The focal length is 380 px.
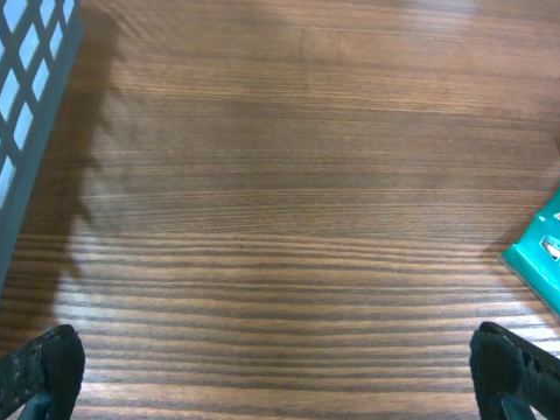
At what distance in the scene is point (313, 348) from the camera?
0.708ft

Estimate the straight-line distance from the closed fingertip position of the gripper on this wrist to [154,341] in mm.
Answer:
135

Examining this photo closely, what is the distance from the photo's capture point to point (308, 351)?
0.21m

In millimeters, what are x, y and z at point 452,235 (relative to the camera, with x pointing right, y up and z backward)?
(122, -18, -267)

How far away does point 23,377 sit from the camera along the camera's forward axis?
0.239 ft

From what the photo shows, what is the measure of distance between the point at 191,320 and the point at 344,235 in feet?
0.37

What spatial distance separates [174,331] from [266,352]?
53 millimetres

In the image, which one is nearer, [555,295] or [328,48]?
[555,295]

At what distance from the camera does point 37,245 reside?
0.22 m

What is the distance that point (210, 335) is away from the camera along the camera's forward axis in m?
0.21

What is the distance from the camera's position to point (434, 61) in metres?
0.36

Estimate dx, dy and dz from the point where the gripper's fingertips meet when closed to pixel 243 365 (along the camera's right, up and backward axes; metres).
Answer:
(-0.019, -0.051, -0.111)

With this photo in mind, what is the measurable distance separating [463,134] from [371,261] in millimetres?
154

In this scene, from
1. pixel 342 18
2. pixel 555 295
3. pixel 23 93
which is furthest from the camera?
pixel 342 18

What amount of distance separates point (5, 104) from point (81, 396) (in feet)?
0.49

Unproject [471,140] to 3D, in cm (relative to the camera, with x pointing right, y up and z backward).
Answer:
(16.1, 5.8, -31.7)

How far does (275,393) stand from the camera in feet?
0.66

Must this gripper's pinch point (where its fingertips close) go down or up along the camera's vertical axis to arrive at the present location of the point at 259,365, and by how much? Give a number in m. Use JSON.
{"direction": "down", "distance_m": 0.052}

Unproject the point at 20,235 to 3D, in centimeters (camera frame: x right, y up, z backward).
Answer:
(-15.5, -1.5, -22.4)

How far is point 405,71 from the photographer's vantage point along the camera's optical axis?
35.0cm

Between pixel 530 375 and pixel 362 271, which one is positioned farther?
pixel 362 271

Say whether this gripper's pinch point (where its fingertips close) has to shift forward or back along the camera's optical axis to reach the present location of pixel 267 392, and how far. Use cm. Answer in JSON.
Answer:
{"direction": "forward", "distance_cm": 10.6}

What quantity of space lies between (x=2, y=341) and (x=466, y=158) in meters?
0.34

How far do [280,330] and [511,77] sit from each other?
1.107ft

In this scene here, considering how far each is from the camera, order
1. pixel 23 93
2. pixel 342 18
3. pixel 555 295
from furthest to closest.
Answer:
1. pixel 342 18
2. pixel 555 295
3. pixel 23 93

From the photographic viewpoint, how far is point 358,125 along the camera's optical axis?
0.31m
